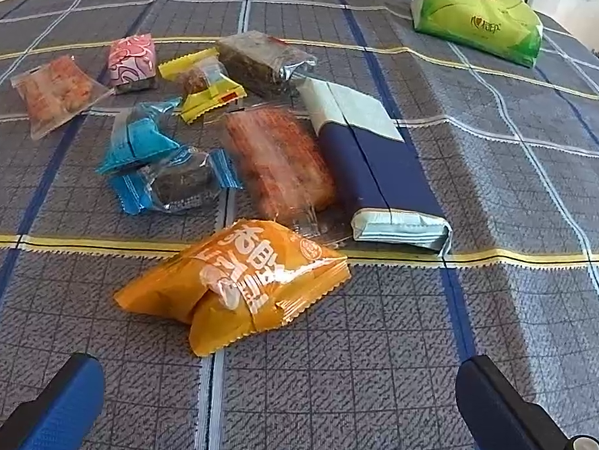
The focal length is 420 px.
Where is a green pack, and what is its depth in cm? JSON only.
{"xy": [463, 7], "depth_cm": 33.3}
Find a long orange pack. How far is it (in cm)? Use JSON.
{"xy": [252, 276], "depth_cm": 13.6}
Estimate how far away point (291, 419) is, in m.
0.140
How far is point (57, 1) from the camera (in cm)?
40.7
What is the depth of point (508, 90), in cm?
31.4
